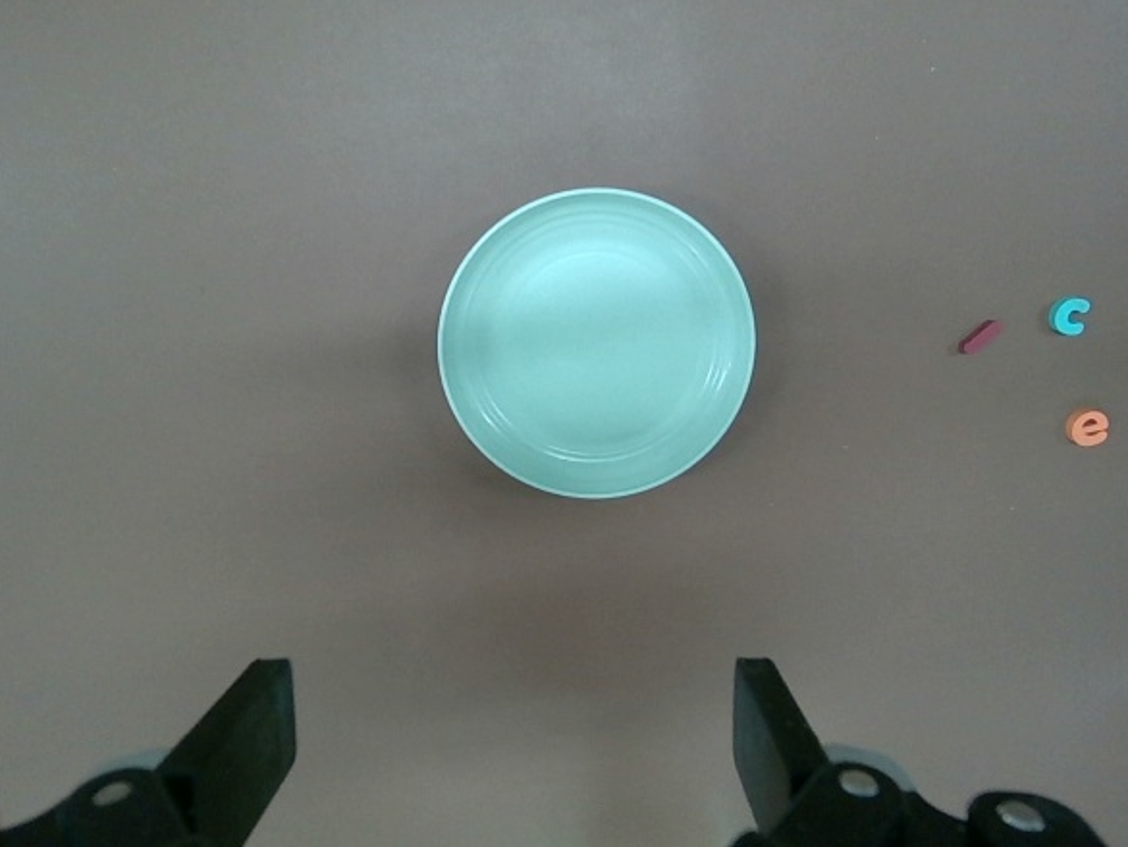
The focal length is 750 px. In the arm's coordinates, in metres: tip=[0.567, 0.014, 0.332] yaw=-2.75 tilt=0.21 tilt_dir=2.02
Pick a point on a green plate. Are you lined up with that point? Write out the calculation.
Green plate: pixel (598, 327)
Spot straight below the gripper: (540, 336)
Gap right in the image ~ 0.038 m
Gap up in the image ~ 0.005 m
Image right, in the arm's axes = (cos(yaw), sin(yaw)) = (cos(-2.75), sin(-2.75)) = (-0.924, -0.382)
Image up, in the arm's axes = (-sin(yaw), cos(yaw)) = (0.382, -0.924)
Move = gap right * image right + gap up * image up = 0.038 * (-0.924, -0.382) + 0.005 * (0.382, -0.924) = (-0.033, -0.019) m
Goal = tip + move = (0.567, 0.014) + (-0.033, -0.019) = (0.534, -0.005) m
Length of the move = sqrt((-0.033)**2 + (-0.019)**2) = 0.038 m
Lined up (within 0.02 m)? 0.038 >= 0.02, so no
